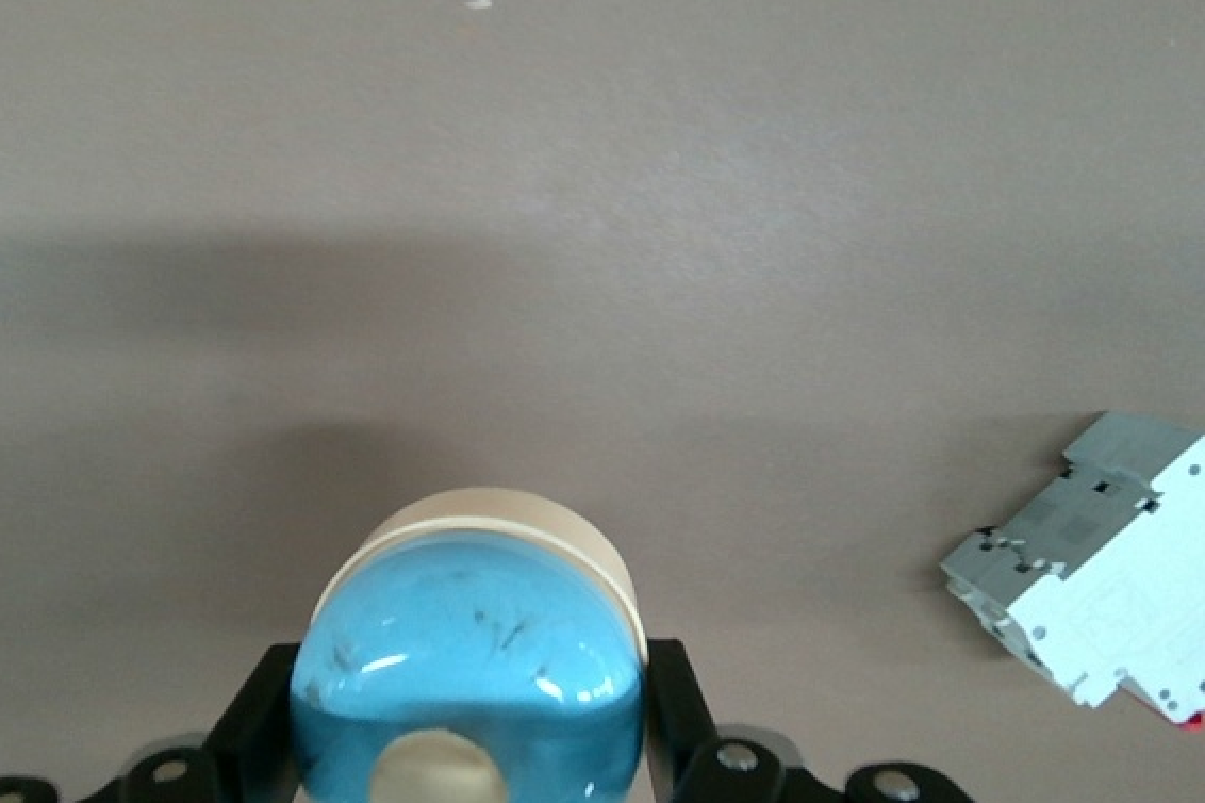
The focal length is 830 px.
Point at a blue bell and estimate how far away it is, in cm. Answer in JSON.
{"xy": [467, 714], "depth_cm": 11.6}
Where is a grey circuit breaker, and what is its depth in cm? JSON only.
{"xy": [1101, 586], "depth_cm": 22.5}
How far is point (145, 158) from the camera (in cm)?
22.5
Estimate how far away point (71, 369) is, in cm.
23.1
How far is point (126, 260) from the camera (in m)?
0.228
